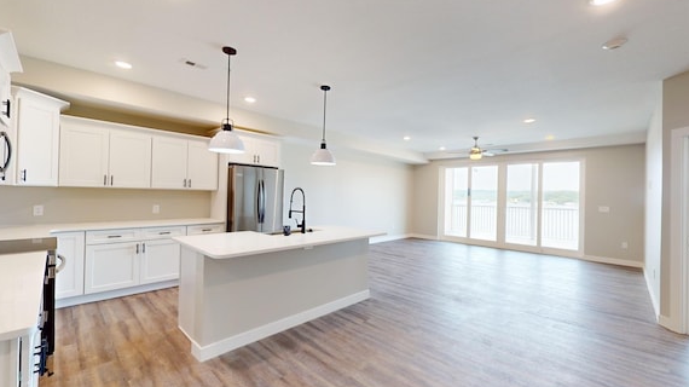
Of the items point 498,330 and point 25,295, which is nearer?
point 25,295

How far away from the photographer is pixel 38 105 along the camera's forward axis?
125 inches

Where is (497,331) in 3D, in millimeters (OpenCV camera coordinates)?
(1523, 1372, 2900)

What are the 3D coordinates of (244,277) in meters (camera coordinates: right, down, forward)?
(-0.88, 0.75, 2.70)

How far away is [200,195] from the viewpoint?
16.1 ft

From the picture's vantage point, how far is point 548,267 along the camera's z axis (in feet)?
18.0

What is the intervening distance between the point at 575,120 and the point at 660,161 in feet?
5.90

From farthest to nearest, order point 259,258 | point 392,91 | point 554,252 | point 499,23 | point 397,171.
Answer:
point 397,171 > point 554,252 > point 392,91 > point 259,258 > point 499,23

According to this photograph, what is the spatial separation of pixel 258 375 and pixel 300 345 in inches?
19.5

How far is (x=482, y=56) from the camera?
8.73 feet

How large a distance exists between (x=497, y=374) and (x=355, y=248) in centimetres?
195

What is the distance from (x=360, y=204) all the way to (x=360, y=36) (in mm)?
5527

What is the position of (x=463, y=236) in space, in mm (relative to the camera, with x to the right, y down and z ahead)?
(3395, 1216, 8316)

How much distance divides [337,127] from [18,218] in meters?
4.46

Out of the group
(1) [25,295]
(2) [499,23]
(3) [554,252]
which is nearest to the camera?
(1) [25,295]

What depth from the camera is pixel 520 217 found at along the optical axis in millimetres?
7319

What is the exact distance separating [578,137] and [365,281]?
18.6ft

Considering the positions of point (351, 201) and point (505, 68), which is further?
point (351, 201)

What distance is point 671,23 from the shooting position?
2.06 meters

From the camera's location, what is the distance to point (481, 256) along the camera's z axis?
639 centimetres

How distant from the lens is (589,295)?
3.94m

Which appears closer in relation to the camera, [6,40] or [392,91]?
[6,40]

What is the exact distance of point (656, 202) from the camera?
135 inches
